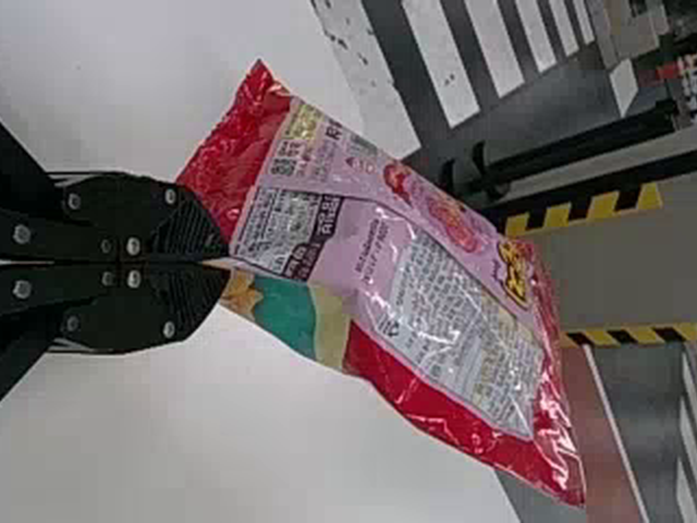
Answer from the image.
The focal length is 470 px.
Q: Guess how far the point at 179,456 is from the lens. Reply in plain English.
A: The point at 179,456 has a depth from the camera of 0.36 m.
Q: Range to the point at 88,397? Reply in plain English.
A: The camera sees the point at 88,397 at a depth of 0.32 m.
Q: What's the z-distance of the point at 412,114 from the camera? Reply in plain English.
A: The point at 412,114 is at a depth of 2.04 m.
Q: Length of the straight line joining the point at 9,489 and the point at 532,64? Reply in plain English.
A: A string stretched from the point at 9,489 to the point at 532,64 would measure 3.76 m.
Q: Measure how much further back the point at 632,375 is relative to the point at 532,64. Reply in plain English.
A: From the viewpoint, the point at 632,375 is farther than the point at 532,64 by approximately 0.67 m.
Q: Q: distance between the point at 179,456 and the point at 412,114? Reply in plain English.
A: In the real scene, the point at 179,456 and the point at 412,114 are separated by 1.90 m, point to point.
